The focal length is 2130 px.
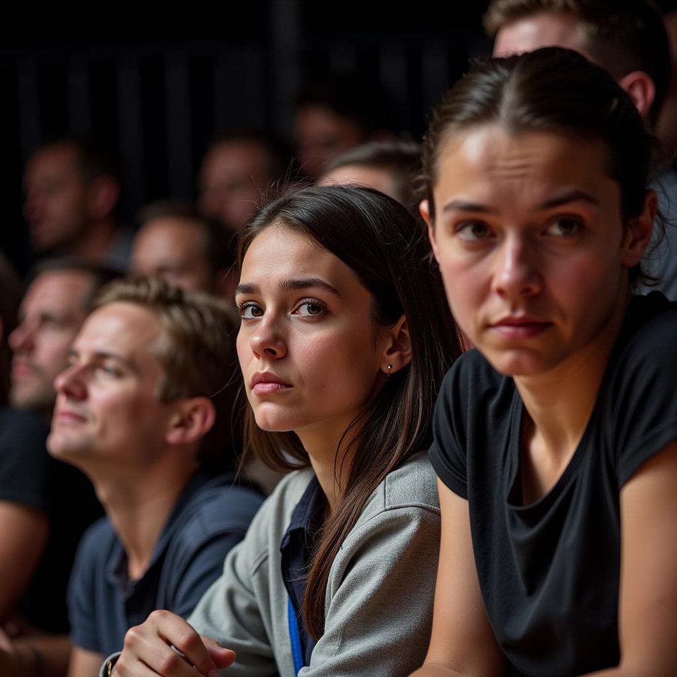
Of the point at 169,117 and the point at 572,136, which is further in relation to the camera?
the point at 169,117

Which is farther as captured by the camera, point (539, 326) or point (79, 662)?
point (79, 662)

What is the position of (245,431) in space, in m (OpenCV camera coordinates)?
(-0.16, 0.16, 3.73)

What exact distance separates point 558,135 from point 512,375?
1.23ft

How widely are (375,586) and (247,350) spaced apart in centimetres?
51

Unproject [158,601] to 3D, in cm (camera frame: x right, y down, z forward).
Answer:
(-34, 49, 396)

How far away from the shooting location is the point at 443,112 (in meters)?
2.39

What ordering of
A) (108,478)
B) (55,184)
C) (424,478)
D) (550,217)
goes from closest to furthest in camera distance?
(550,217) < (424,478) < (108,478) < (55,184)

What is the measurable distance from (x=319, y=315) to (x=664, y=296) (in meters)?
0.79

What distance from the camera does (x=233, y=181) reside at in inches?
299

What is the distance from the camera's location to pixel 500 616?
95.6 inches

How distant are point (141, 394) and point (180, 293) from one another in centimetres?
43

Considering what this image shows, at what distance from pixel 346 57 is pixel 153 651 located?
584 cm

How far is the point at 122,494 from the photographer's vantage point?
4.34 m

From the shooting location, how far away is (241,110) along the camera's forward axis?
8.70 meters

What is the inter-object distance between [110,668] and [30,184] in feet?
18.0

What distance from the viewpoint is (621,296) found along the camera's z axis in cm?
234

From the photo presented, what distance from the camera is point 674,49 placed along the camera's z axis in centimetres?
567

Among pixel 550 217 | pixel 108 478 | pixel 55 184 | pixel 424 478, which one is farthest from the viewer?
pixel 55 184

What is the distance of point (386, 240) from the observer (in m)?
3.25

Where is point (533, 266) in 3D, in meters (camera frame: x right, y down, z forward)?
(0.19, -0.07, 2.12)

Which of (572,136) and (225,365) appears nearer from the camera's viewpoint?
(572,136)

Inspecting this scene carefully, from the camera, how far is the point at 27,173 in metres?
8.70
